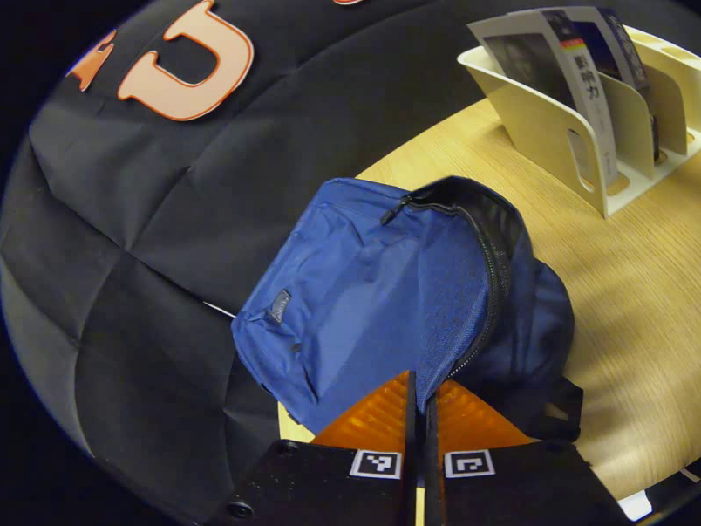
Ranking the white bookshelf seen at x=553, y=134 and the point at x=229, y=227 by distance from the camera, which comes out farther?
the point at x=229, y=227

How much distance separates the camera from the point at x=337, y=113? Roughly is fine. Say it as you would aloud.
fifty-one centimetres

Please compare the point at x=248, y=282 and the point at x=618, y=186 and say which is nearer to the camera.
the point at x=618, y=186

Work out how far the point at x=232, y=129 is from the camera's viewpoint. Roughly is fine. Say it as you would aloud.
fifty-one centimetres

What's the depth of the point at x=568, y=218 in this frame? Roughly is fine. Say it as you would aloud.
twenty-six centimetres

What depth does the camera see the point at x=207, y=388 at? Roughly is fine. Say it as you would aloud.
fifty-six centimetres

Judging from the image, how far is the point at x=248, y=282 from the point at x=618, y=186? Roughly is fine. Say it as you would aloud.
eighty-three centimetres

